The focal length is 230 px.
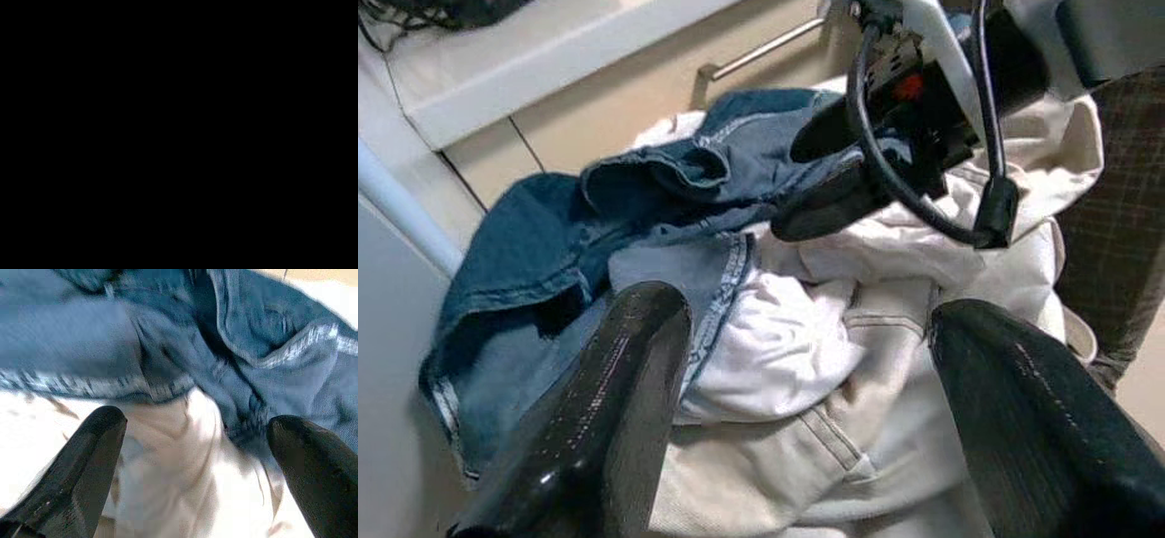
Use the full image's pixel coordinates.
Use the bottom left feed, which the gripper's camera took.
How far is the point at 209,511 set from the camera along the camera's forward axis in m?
0.135

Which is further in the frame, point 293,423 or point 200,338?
point 200,338

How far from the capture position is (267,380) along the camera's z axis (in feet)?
0.504

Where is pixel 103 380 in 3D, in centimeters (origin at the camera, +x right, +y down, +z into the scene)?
(-4.7, -1.2, 13.7)

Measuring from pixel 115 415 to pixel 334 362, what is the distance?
0.504 ft

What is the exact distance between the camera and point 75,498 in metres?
0.059

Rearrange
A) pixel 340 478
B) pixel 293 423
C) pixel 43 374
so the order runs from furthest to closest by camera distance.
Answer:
pixel 43 374 > pixel 293 423 > pixel 340 478

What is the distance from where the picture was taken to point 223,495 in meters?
0.141

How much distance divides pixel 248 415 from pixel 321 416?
0.049 metres

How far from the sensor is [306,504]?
77 mm

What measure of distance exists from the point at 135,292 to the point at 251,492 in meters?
0.158

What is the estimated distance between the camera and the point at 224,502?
13.9 centimetres

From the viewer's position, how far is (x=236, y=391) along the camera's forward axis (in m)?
0.161

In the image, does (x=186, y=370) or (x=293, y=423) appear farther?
(x=186, y=370)

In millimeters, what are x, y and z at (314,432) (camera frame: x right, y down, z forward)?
(45, 11, 76)

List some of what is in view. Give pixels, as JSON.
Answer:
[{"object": "blue denim garment", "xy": [167, 330]}]

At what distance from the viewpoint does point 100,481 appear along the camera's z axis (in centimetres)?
7.5

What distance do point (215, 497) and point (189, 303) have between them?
0.133 metres
